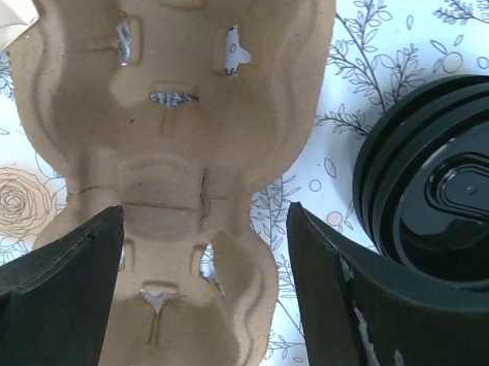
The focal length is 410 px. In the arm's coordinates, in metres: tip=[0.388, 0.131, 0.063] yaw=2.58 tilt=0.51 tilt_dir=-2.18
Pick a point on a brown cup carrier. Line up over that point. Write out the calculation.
Brown cup carrier: pixel (124, 35)
Where the gripper would land: (204, 205)
Error right in the image ≈ -0.034 m
Error up in the image ≈ 0.061 m
Image right, in the arm's axes = (cos(yaw), sin(yaw)) = (cos(2.58), sin(2.58)) = (-0.846, 0.533)
Image up, in the arm's axes = (-sin(yaw), cos(yaw)) = (-0.533, -0.846)
Move = error right * image right + error up * image up = -0.034 * (-0.846, 0.533) + 0.061 * (-0.533, -0.846) = (-0.004, -0.070) m
Target = tip + move = (0.388, 0.131) + (-0.004, -0.070) = (0.384, 0.061) m
Distance to move = sqrt((-0.004)^2 + (-0.070)^2) = 0.070 m
Lined up before moving (within 0.02 m)? 0.070 >= 0.02, so no
